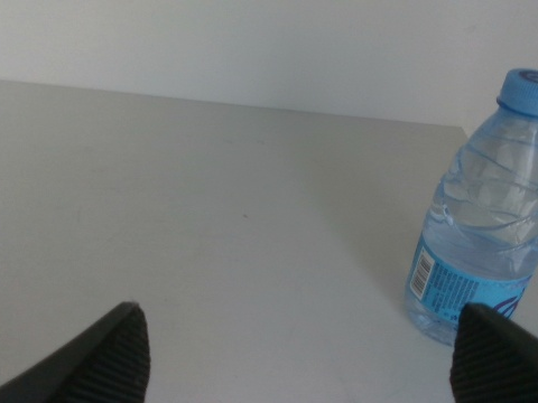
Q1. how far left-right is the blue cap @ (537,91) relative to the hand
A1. right 11.1 centimeters

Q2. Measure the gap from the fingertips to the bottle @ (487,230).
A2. 17.9 centimeters

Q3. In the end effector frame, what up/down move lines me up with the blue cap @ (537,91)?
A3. up 3.7 centimeters

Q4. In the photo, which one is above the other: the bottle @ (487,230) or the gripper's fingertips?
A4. the bottle @ (487,230)

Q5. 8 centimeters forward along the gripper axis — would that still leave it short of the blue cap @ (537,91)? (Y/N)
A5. Y

